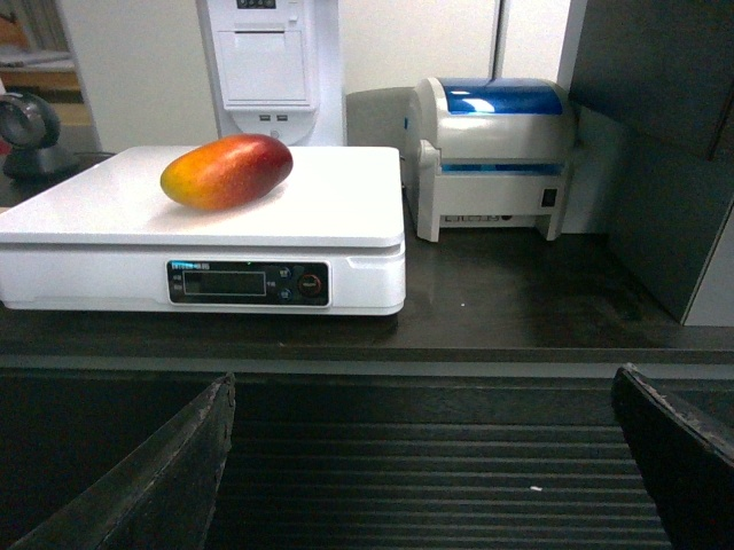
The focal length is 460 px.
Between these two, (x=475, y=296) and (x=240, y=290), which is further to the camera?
(x=475, y=296)

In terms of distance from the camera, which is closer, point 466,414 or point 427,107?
point 466,414

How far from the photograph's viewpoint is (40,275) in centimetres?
37.8

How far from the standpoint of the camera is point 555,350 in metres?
0.383

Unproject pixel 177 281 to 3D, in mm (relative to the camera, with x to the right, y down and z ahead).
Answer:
(-159, -3, 372)

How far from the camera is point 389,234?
364mm

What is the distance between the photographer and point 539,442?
42.8cm

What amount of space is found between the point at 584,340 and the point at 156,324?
14.40 inches

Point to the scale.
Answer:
[344,205]

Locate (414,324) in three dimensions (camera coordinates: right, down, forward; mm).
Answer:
(34, 35, 409)

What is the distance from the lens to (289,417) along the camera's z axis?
0.411 m

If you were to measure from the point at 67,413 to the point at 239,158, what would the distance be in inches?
10.73

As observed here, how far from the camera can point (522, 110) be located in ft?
1.615

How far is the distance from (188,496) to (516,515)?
471mm

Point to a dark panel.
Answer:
(666,149)

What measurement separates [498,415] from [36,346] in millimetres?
395

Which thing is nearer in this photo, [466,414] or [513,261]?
[466,414]

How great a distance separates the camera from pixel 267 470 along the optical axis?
0.443 metres

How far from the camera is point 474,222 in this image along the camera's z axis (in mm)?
564

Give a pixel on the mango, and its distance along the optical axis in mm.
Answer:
[225,171], 377 mm
